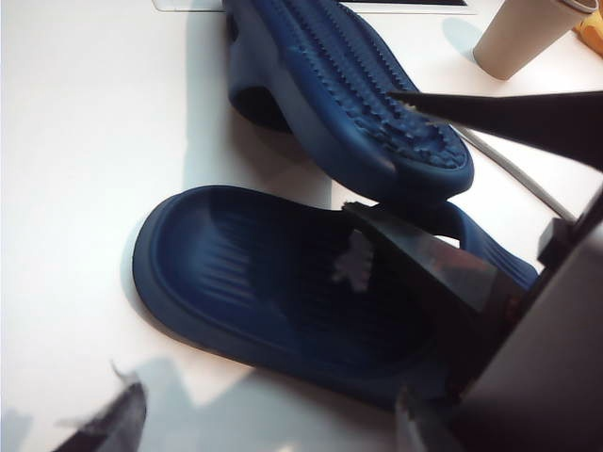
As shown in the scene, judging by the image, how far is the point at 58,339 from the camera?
19.9 centimetres

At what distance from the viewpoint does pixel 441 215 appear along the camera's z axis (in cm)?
22.6

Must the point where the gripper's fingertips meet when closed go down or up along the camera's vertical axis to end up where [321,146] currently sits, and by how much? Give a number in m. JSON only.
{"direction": "up", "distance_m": 0.074}

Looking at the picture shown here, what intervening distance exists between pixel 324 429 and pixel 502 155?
0.295 metres

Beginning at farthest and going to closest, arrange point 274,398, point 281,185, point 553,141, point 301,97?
point 281,185 → point 274,398 → point 301,97 → point 553,141

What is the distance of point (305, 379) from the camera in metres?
0.216

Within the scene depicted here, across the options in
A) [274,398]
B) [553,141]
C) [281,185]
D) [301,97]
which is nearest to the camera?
[553,141]

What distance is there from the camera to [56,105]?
0.839 feet

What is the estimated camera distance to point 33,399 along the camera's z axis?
0.184 meters

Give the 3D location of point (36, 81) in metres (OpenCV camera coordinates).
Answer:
(-0.165, -0.088, 0.259)

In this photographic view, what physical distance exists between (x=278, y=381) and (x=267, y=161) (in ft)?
0.476

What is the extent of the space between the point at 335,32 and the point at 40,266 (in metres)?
0.198

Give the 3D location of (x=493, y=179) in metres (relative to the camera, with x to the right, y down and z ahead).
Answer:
(0.162, -0.042, 0.380)

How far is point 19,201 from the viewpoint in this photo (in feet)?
0.726

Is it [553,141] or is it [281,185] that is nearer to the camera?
[553,141]

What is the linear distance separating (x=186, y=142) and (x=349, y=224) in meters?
0.118

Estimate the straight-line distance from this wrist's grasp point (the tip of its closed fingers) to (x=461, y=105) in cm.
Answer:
11.4

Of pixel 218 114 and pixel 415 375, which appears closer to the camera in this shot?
pixel 415 375

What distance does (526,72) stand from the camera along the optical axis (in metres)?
0.498

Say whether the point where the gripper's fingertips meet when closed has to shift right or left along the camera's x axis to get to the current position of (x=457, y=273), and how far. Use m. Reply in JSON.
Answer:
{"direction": "right", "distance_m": 0.069}

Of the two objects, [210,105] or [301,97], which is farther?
[210,105]

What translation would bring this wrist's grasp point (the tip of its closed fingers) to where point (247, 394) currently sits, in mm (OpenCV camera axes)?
(-22, 47, 123)

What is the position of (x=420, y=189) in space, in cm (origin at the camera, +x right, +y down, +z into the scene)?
(4.7, -1.6, 18.3)

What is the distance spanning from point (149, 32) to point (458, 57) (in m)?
0.314

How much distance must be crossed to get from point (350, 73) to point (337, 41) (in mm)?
32

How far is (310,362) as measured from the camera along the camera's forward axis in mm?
211

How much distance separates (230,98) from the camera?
0.920 ft
